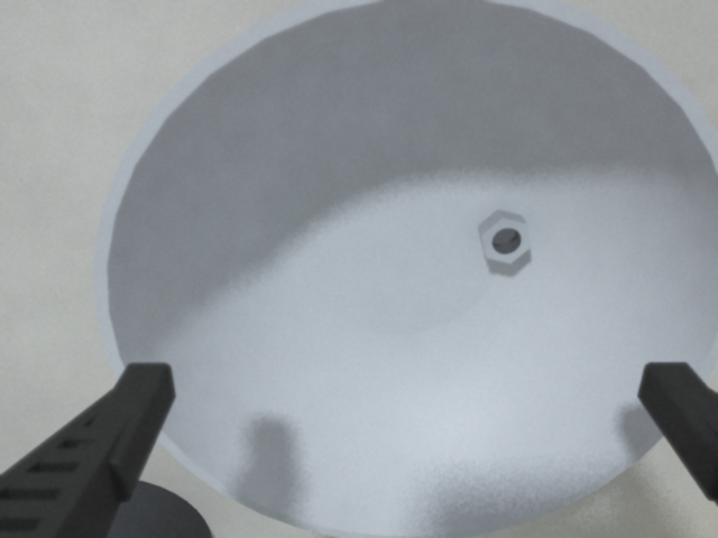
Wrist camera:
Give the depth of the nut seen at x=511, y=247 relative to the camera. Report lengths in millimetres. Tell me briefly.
Looks like 172 mm.

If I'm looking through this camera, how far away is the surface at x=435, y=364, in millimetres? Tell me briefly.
Somewhere near 194 mm.

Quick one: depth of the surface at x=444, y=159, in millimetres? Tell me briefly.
165 mm or so.

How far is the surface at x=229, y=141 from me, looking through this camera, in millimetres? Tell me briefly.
Approximately 146 mm.

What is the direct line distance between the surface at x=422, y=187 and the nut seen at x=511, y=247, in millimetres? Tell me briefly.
Approximately 31 mm.

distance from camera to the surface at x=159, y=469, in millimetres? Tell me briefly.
Roughly 223 mm from the viewpoint.

